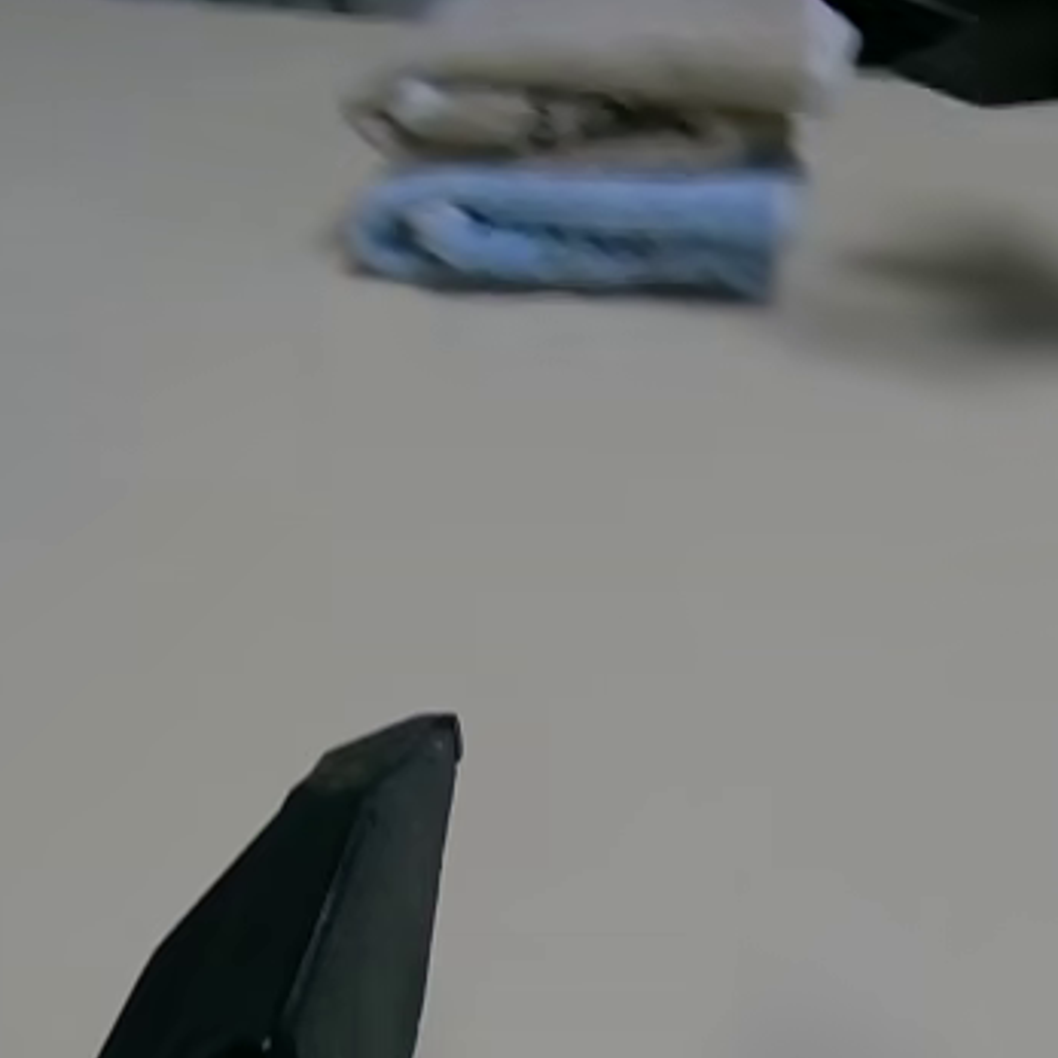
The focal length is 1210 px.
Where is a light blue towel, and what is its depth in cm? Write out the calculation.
Location: (431, 227)
Edge pixels: (349, 229), (788, 233)
Span in pixels = √((788 - 349)² + (233 - 229)²) = 439 px
Actual span ≈ 15.8 cm
Depth = focal length · actual span / span in pixels = 1210 · 15.8 / 439 = 43.5 cm
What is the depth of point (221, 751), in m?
0.239
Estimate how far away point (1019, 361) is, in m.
0.421
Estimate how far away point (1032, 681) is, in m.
0.282
